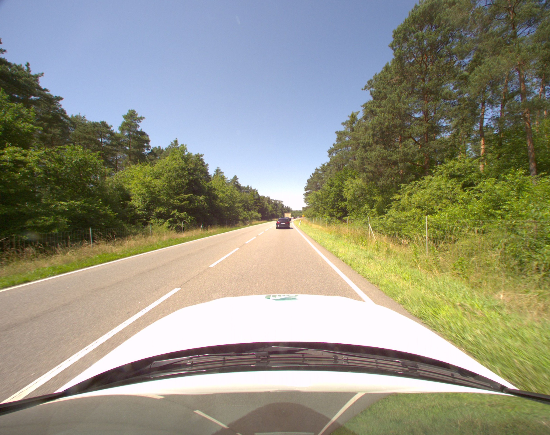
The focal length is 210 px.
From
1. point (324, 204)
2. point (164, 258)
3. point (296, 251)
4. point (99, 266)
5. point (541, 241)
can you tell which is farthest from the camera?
point (324, 204)

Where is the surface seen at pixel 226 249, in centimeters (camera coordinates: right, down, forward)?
(-256, 160, 996)

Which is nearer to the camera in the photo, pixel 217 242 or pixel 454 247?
pixel 454 247

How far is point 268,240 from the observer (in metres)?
13.8

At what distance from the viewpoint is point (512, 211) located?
24.3 feet

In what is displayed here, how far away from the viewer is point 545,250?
4.73 m

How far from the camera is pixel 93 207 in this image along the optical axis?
1649cm

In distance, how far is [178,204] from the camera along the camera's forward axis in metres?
25.3

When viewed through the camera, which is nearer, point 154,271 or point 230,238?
point 154,271

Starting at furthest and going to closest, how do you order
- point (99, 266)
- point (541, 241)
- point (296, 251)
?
point (296, 251)
point (99, 266)
point (541, 241)

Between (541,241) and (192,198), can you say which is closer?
(541,241)

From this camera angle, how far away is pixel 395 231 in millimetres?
12858

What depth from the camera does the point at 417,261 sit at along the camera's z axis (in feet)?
22.6

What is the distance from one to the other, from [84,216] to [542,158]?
30.7 meters

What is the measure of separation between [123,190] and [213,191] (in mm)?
13385

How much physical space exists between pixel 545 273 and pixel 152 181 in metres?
30.2

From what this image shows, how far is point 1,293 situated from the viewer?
447cm

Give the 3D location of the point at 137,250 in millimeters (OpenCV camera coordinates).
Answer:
(-7074, 1659, 10269)

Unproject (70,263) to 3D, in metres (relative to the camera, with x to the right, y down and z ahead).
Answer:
(-7.00, 1.57, 6.93)

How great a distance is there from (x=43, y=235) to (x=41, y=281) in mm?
11046

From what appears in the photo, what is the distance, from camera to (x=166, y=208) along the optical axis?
24351 millimetres

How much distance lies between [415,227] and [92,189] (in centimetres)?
2948

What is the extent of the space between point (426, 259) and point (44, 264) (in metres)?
12.9
